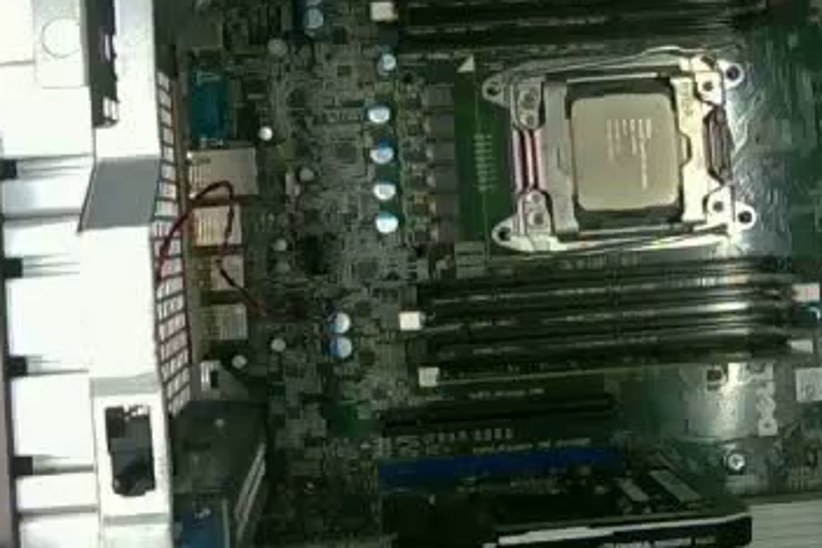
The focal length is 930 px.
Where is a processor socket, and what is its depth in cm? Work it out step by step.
Pixel: (621, 151)
Opposite edges: (511, 158), (731, 144)
Apparent span = √((731 - 511)² + (158 - 144)²) = 220 px
Physical span ≈ 8.5 cm
Depth = focal length · physical span / apparent span = 930 · 8.5 / 220 = 35.9 cm
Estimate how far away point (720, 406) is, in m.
0.36
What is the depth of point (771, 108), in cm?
36.1
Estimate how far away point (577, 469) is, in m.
0.33
